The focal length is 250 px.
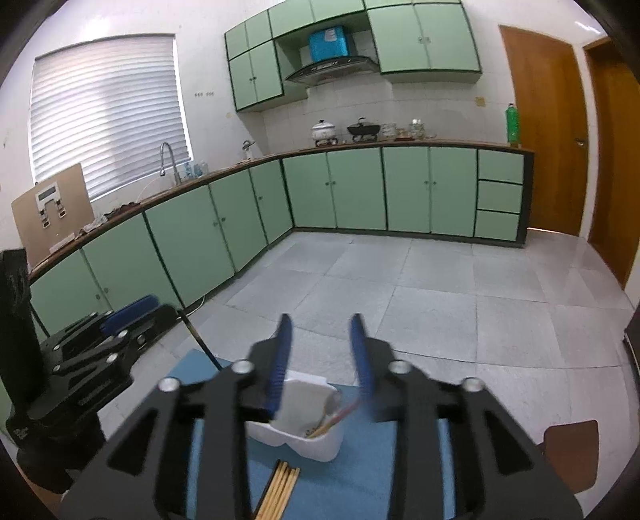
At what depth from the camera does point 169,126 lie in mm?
1533

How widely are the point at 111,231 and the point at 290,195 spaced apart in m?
1.600

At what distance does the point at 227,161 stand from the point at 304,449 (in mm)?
2443

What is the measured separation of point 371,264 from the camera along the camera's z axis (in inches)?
64.72

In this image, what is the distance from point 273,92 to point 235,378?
7.917 feet

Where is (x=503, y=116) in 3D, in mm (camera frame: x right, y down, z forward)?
(1558, -1252, 1383)

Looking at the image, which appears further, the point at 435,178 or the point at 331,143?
the point at 331,143

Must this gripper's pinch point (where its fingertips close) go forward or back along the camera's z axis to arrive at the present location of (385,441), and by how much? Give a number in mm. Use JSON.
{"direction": "forward", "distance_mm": 136}

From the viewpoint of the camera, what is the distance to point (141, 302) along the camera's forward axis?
0.542ft

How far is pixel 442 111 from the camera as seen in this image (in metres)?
1.652

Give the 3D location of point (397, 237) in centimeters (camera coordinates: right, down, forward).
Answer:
(62.2, -20.5, 194.1)

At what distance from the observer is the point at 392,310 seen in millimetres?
1220

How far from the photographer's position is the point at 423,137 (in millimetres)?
1566

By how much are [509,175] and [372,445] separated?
5.909 feet

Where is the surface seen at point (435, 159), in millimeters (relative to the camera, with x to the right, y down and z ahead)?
(800, -726, 1490)

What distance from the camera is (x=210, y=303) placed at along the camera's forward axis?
5.012 ft

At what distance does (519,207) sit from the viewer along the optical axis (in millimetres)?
1320

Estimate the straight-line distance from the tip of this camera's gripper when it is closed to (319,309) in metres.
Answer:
1.223

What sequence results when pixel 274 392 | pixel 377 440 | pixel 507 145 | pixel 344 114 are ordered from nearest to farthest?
pixel 274 392, pixel 377 440, pixel 507 145, pixel 344 114

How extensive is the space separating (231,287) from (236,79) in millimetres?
2061

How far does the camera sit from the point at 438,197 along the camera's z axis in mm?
1620

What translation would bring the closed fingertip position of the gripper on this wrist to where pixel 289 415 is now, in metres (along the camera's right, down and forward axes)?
(-0.037, 0.140, 0.111)

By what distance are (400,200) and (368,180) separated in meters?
0.293

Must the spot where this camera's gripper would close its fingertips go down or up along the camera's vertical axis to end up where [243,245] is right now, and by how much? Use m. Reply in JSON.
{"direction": "up", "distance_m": 0.165}

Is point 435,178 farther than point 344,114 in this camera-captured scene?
No

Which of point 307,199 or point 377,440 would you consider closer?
point 377,440

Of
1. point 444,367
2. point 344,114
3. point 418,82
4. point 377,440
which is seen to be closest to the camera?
point 377,440
